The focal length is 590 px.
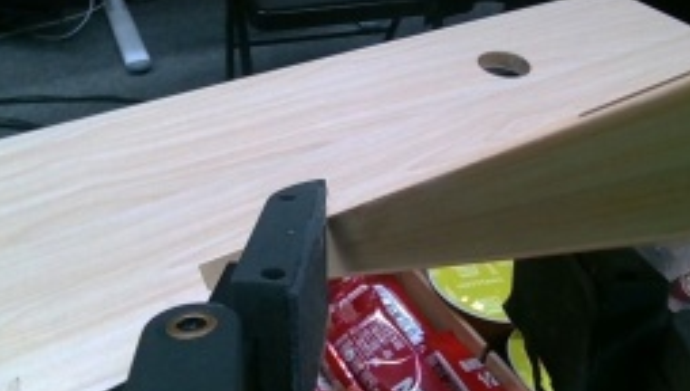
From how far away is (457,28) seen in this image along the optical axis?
0.602 metres

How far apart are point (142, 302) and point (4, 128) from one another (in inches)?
54.41

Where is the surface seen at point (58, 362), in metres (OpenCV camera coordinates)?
(-0.143, 0.084, 0.300)

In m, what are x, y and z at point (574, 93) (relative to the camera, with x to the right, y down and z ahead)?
(0.203, -0.090, 0.513)

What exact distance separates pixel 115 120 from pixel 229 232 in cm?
15.6

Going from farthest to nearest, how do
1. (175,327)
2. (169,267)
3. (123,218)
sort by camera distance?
(123,218) → (169,267) → (175,327)

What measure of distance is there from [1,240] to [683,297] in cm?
37.9

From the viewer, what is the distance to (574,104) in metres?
0.500

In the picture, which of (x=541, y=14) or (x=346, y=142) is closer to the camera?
(x=346, y=142)

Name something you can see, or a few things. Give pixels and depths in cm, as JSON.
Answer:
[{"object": "raised lid", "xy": [645, 166], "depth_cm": 4.8}]

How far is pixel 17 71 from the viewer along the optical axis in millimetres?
1696

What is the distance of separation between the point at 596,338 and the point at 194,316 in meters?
0.052

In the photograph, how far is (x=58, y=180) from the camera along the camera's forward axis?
40.4 centimetres

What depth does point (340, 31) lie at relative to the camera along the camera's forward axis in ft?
6.148

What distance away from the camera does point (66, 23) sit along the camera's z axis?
1912mm

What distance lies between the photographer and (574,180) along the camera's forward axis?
5.5 cm

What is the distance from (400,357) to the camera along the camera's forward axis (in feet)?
0.704
